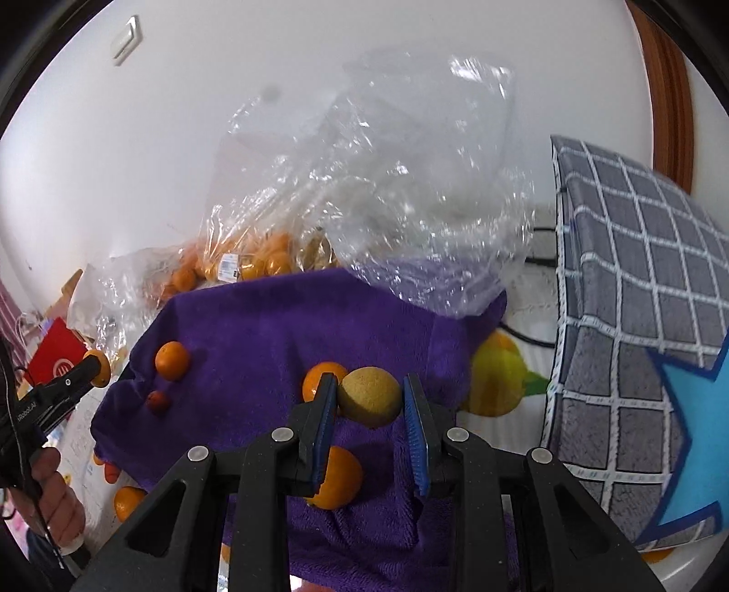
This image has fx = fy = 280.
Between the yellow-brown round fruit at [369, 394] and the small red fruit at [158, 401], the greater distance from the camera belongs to the small red fruit.
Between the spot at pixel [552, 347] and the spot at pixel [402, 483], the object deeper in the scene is the spot at pixel [552, 347].
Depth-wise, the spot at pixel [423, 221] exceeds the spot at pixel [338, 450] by 8.6 cm.
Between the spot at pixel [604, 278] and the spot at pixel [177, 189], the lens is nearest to the spot at pixel [604, 278].
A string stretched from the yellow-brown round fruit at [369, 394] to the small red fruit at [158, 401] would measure 22.2 cm.
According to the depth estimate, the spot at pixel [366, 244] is 22.4 cm from the camera.
